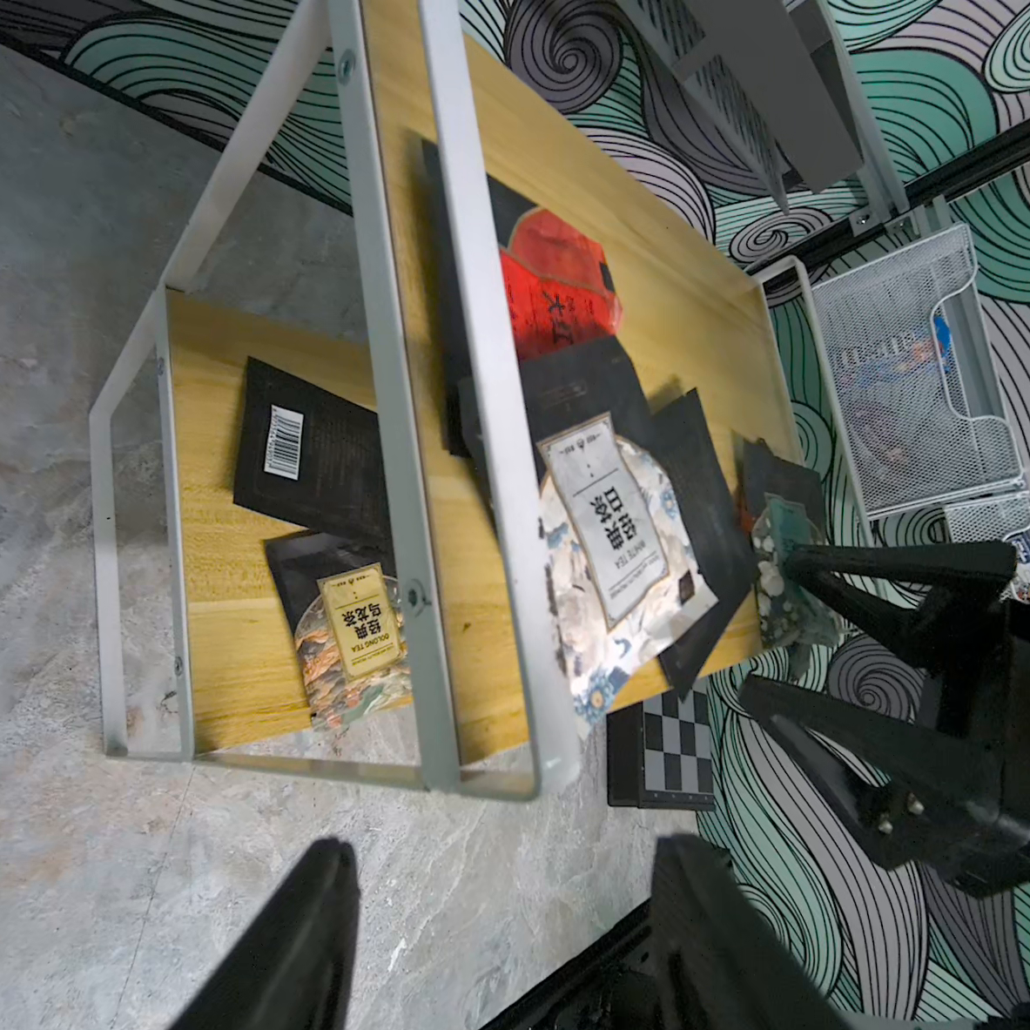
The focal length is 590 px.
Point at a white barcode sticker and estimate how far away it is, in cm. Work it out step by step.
Location: (282, 459)
Opposite edges: (280, 476), (287, 409)
Apparent size = √((287 − 280)² + (476 − 409)²) = 67 px
Physical size ≈ 3.4 cm
Depth = focal length × physical size / apparent size = 590 × 3.4 / 67 = 29.9 cm
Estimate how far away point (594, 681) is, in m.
0.149
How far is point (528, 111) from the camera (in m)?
0.198
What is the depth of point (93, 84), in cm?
44.2
